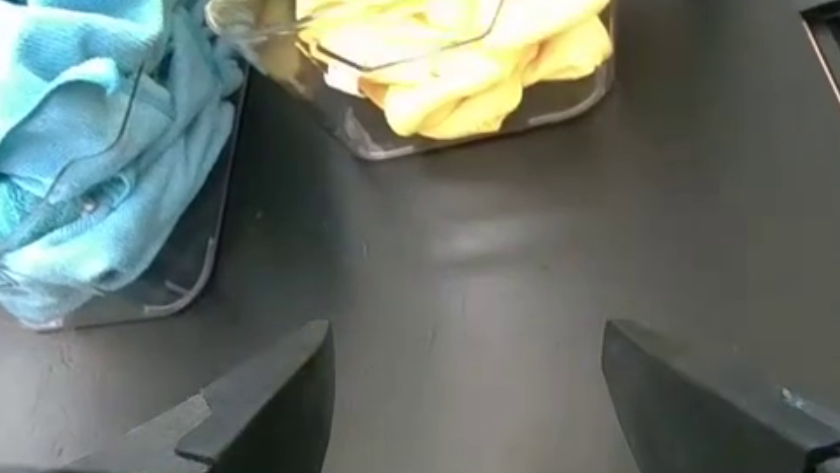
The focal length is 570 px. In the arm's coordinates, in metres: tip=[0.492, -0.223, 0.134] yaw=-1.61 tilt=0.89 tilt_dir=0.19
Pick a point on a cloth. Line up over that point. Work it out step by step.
Cloth: pixel (37, 154)
Going straight down, the gripper lands at: (537, 463)
Error right in the picture ≈ -0.182 m
Error up in the picture ≈ 0.114 m
Picture right, in the arm's axes = (cos(yaw), sin(yaw)) = (cos(-1.61), sin(-1.61)) = (-0.039, -0.999)
Picture up, in the arm's axes = (-sin(yaw), cos(yaw)) = (0.999, -0.039)
Move = error right × picture right + error up × picture up = -0.182 × (-0.039, -0.999) + 0.114 × (0.999, -0.039) = (0.121, 0.177) m
Target = tip + move = (0.492, -0.223) + (0.121, 0.177) = (0.613, -0.046) m
Length of the move = √(0.121² + 0.177²) = 0.214 m
Lined up already (within 0.02 m)? 0.214 ≥ 0.02, so no
